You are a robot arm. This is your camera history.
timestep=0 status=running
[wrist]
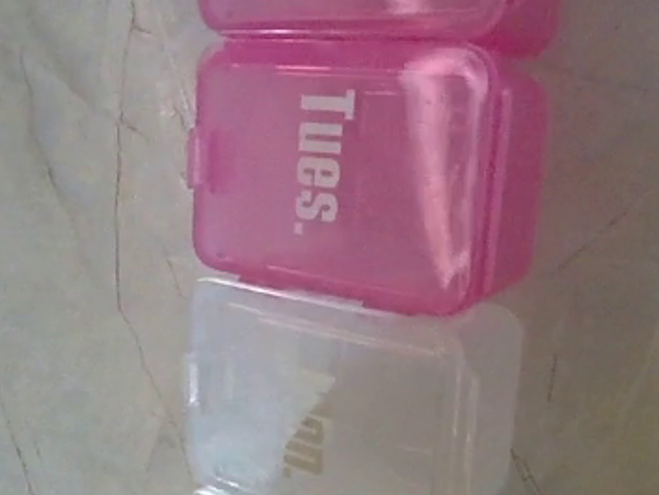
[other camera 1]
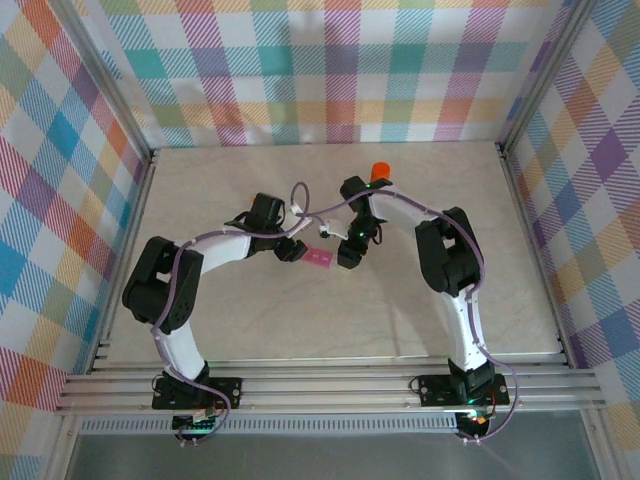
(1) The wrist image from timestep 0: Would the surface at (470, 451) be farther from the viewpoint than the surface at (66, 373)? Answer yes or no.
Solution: no
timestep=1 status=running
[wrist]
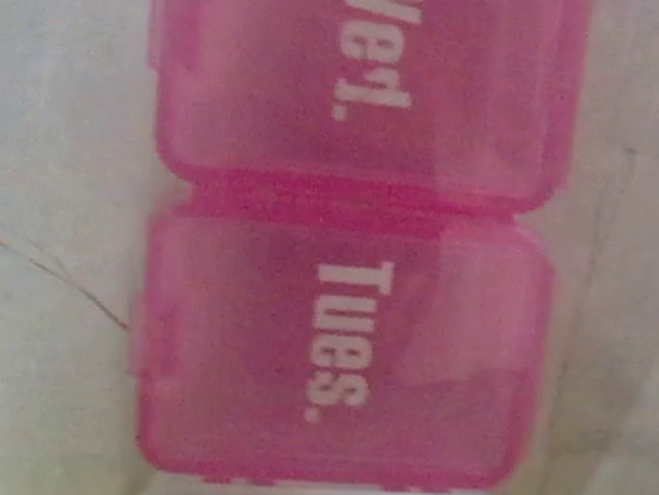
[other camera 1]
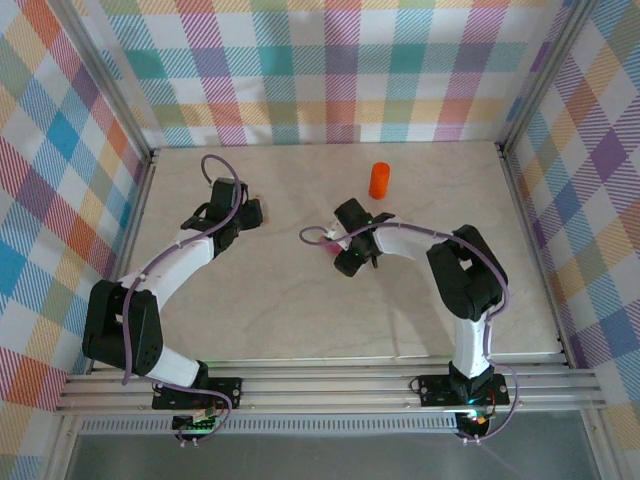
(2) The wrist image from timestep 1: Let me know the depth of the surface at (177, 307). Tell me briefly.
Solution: Looks like 3.0 inches.
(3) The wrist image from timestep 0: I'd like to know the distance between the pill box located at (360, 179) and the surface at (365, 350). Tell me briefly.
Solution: My estimate is 0.8 inches.
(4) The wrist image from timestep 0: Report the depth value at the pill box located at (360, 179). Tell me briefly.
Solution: That's 3.2 inches.
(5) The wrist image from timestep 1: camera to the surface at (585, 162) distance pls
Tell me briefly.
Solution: 3.7 inches or so.
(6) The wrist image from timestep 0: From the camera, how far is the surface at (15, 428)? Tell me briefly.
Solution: About 5.4 inches.
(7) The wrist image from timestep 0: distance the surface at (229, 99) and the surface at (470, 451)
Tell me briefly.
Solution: Somewhere around 2.0 inches.
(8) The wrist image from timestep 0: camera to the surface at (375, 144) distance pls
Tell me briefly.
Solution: Depth: 3.1 inches.
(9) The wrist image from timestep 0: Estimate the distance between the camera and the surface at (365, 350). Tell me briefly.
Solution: About 3.4 inches from the camera.
